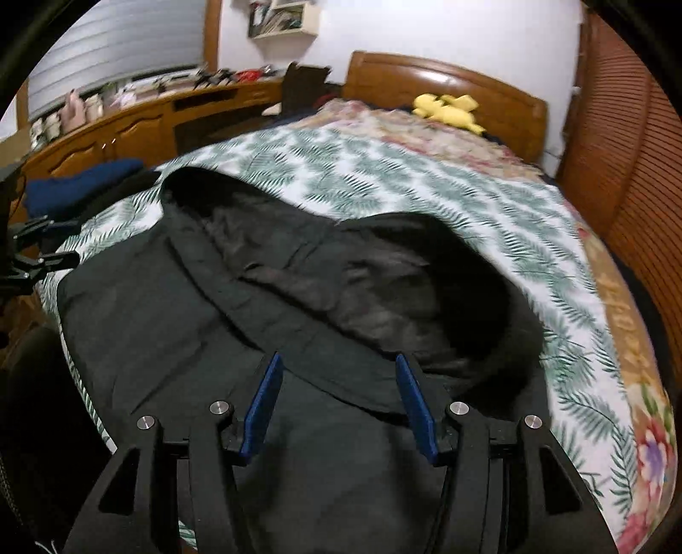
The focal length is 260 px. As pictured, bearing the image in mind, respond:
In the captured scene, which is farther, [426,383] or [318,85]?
[318,85]

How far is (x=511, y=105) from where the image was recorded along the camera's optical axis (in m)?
1.174

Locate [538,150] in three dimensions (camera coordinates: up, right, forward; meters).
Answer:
(0.950, 1.294, 1.249)

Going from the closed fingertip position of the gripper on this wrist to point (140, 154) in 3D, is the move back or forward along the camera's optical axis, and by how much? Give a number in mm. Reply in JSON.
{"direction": "forward", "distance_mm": 678}

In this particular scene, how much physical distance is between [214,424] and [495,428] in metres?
0.085

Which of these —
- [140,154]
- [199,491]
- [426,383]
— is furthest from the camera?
[140,154]

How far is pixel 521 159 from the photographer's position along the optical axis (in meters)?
1.315

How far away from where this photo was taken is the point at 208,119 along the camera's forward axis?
109.0cm

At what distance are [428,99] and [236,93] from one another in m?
1.204

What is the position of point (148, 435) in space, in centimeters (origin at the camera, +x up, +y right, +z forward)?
(-4.1, -5.6, 5.1)

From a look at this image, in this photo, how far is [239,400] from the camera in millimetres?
76

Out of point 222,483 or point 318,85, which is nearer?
point 222,483

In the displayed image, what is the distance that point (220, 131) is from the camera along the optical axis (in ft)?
3.979

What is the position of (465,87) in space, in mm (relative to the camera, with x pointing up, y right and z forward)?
(1349, 791, 1237)

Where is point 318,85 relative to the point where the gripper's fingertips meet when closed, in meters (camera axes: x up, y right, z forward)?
(1.228, -0.165, 1.059)

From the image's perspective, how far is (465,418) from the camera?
0.068 m

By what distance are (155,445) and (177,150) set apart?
58.70 inches

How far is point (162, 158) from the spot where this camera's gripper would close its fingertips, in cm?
138.8

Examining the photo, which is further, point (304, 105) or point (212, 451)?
point (304, 105)

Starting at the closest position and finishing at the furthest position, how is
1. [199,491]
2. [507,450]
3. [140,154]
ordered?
1. [199,491]
2. [507,450]
3. [140,154]

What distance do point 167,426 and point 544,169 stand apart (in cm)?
210.9

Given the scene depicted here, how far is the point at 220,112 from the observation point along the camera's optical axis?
113.7 centimetres

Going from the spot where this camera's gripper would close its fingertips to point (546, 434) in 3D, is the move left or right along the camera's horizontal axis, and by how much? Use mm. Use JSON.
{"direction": "right", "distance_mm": 60}

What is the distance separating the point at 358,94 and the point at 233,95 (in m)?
0.881

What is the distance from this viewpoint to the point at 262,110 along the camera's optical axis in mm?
1429

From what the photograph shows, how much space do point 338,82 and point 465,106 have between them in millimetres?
951

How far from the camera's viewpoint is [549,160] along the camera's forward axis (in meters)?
1.264
